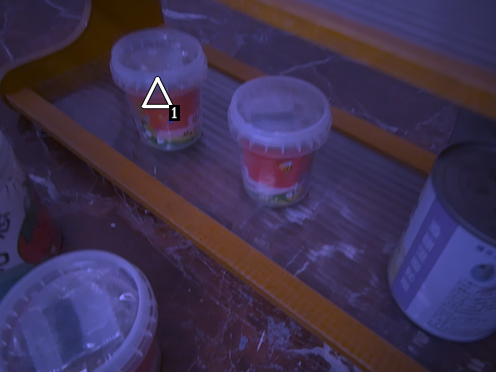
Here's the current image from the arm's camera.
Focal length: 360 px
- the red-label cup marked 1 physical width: 2 inches
